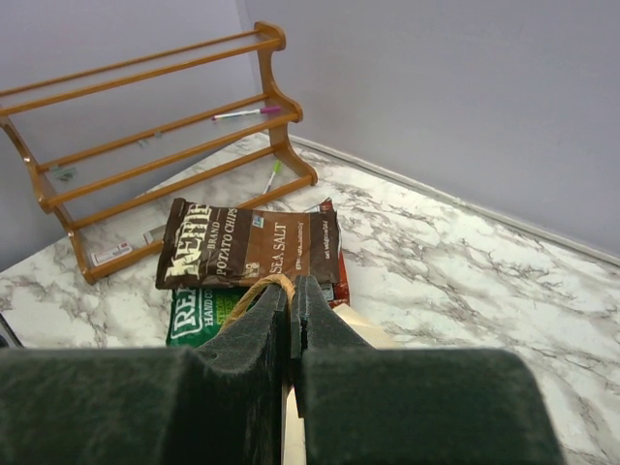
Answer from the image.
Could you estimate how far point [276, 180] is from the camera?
86.4 centimeters
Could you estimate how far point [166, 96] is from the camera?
85.5 centimeters
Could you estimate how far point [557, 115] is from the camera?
59.7 centimeters
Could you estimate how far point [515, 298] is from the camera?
59.5 centimeters
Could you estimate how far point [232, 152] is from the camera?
97.3 centimeters
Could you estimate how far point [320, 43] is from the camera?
81.8 centimeters
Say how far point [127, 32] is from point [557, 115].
79.5 centimeters
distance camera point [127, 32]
74.3 centimeters
